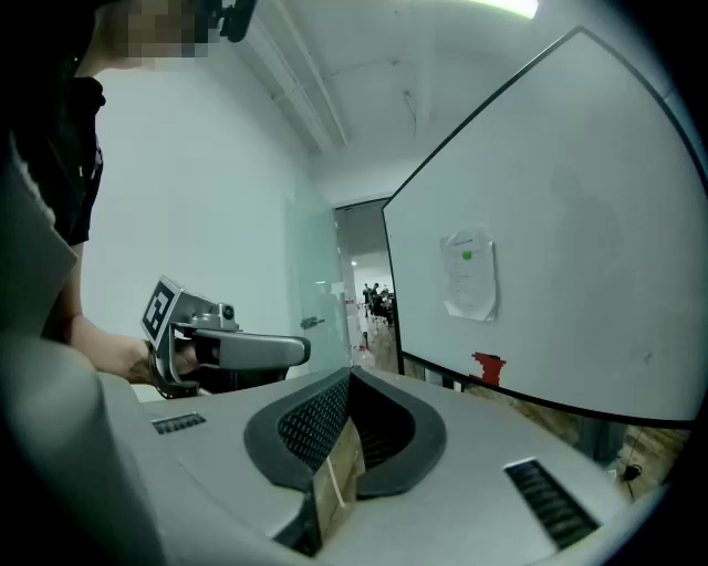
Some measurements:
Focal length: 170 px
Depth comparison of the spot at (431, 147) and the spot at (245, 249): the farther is the spot at (431, 147).
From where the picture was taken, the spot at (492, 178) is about 36 centimeters away.
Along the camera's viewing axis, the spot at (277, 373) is 15 centimeters out.
